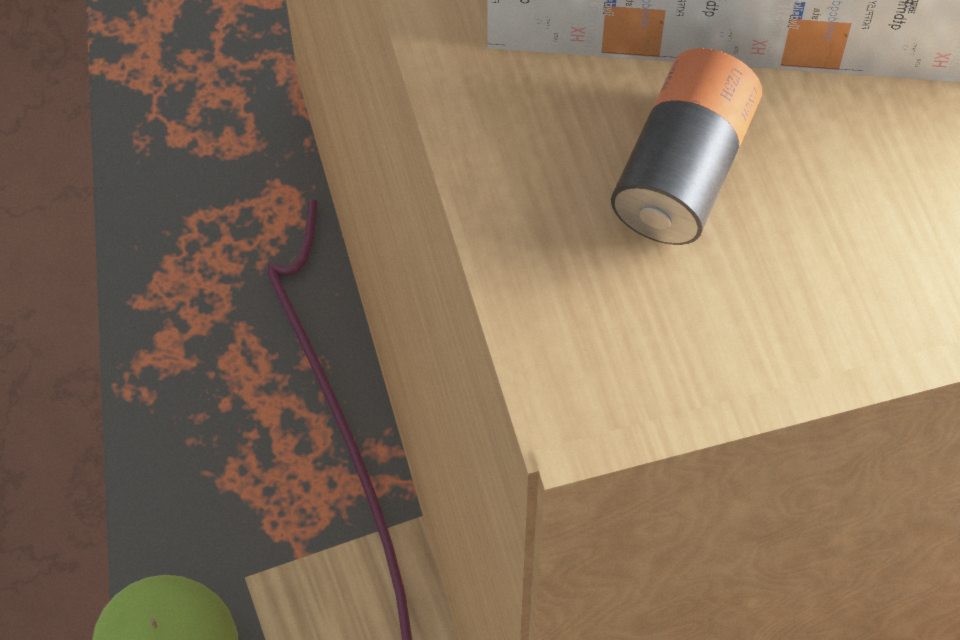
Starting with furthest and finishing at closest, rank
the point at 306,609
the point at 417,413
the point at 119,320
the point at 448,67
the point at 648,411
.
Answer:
the point at 119,320 → the point at 306,609 → the point at 417,413 → the point at 448,67 → the point at 648,411

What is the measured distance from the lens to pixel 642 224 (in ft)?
2.18

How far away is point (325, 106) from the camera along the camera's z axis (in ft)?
3.61

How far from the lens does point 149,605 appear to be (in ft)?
3.39

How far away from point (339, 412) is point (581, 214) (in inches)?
19.90

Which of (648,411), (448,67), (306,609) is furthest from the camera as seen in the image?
(306,609)

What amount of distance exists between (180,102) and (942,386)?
73.6cm

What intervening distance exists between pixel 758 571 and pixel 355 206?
1.267ft

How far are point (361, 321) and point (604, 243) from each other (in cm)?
53.8

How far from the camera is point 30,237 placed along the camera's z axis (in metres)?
2.18

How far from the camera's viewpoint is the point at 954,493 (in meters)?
0.74

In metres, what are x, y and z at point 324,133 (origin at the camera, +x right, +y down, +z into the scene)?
(-0.093, -0.111, 1.161)

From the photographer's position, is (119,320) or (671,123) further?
(119,320)

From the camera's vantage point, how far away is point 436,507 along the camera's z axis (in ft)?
3.36

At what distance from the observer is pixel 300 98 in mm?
1272

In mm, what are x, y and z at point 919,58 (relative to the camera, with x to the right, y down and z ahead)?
(156, -93, 690)

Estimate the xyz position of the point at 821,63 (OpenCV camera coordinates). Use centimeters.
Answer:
(12.2, -9.2, 69.7)

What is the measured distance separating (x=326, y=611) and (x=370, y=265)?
20.2cm

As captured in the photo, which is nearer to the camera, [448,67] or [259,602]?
[448,67]

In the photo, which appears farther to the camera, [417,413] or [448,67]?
[417,413]

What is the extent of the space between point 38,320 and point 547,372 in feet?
5.14

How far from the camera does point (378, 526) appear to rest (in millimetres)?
1124

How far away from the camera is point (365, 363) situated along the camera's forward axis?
1.18 meters
